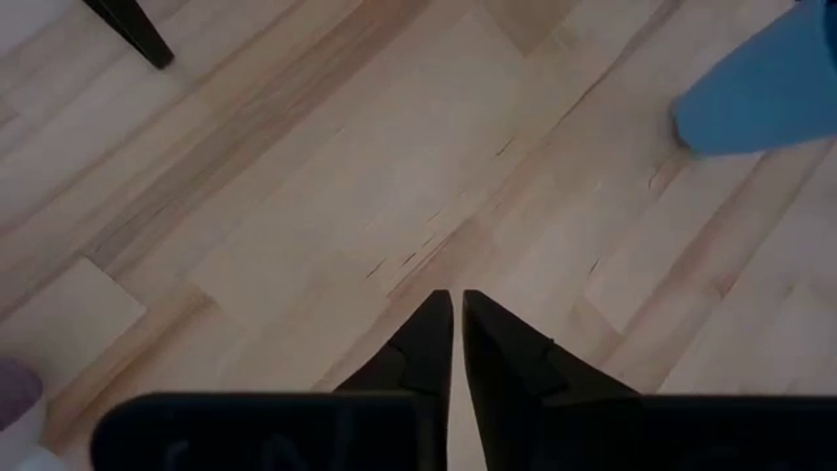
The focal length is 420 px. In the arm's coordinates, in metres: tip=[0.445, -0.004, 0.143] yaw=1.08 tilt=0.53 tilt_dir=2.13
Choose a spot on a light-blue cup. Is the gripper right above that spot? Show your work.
Light-blue cup: pixel (760, 106)
Spot straight below the gripper: (370, 296)
Error right in the picture ≈ 0.209 m
Error up in the picture ≈ 0.108 m
Picture right, in the arm's axes = (cos(yaw), sin(yaw)) = (cos(1.08), sin(1.08)) = (0.471, 0.882)
Picture up, in the arm's axes = (-sin(yaw), cos(yaw)) = (-0.882, 0.471)
Move = error right * picture right + error up * picture up = 0.209 * (0.471, 0.882) + 0.108 * (-0.882, 0.471) = (0.003, 0.235) m
New position = tip + move = (0.445, -0.004) + (0.003, 0.235) = (0.448, 0.231) m
Length of the move = sqrt(0.003^2 + 0.235^2) = 0.235 m
Lined up (within 0.02 m)? 0.235 >= 0.02, so no
